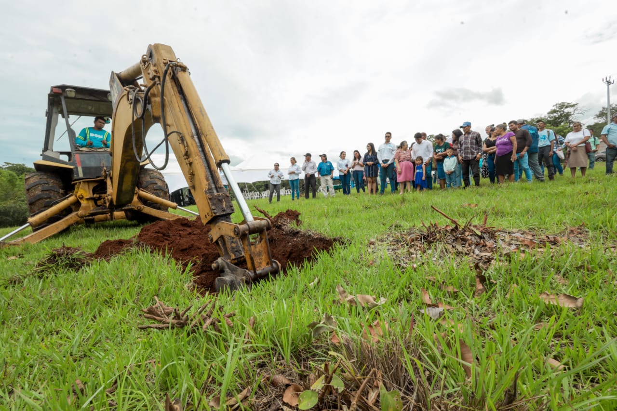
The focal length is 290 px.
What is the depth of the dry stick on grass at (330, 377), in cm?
98.0
